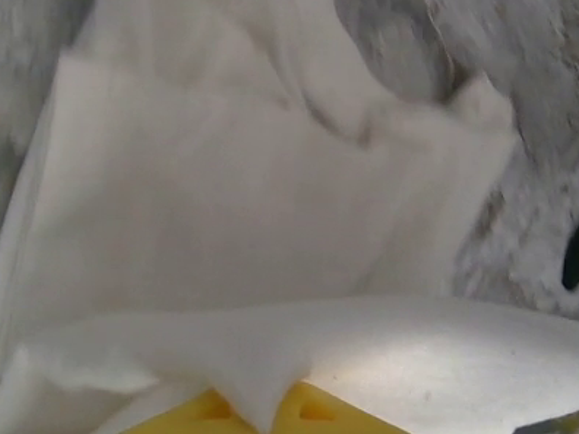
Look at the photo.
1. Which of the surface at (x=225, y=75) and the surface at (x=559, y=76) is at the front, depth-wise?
In the comparison between the surface at (x=225, y=75) and the surface at (x=559, y=76), the closer to the camera is the surface at (x=225, y=75).
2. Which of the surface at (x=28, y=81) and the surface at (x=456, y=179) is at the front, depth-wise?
In the comparison between the surface at (x=28, y=81) and the surface at (x=456, y=179), the closer to the camera is the surface at (x=28, y=81).
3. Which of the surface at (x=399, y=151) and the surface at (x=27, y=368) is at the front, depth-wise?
In the comparison between the surface at (x=399, y=151) and the surface at (x=27, y=368), the closer to the camera is the surface at (x=27, y=368).
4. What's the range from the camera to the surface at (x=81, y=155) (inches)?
Relative to the camera, the surface at (x=81, y=155) sits at a depth of 7.2 inches.
